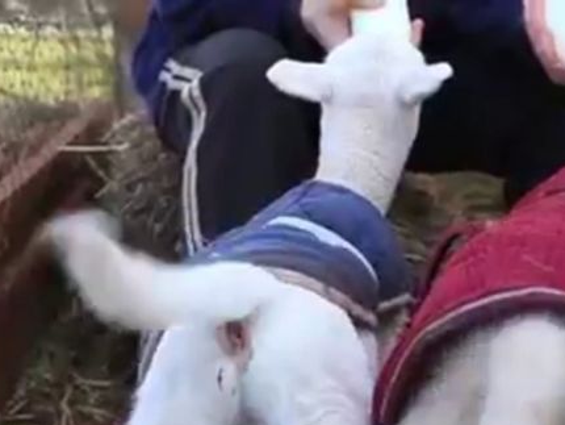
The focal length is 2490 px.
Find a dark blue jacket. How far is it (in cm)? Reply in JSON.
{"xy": [325, 249], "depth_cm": 238.5}
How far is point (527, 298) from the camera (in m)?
2.168
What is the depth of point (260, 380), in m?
2.259
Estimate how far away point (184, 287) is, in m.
2.212
